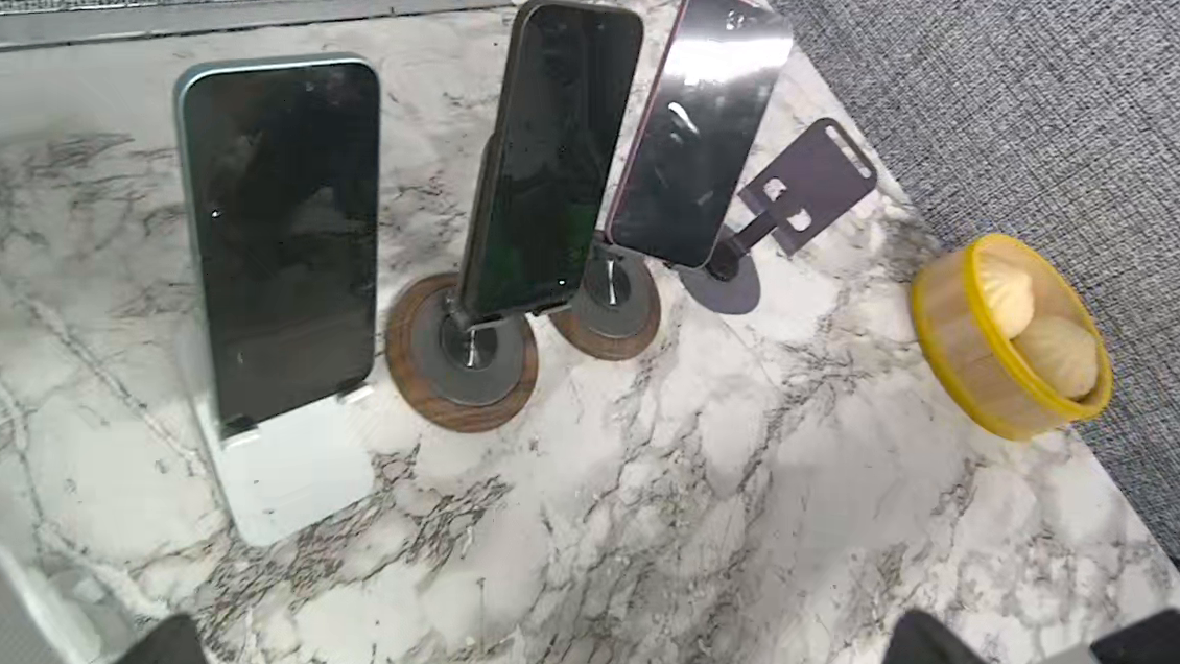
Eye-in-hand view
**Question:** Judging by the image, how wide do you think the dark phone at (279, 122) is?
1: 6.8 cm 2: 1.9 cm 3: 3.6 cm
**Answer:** 1

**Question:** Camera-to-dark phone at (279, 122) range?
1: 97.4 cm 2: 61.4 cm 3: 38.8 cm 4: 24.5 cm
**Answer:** 4

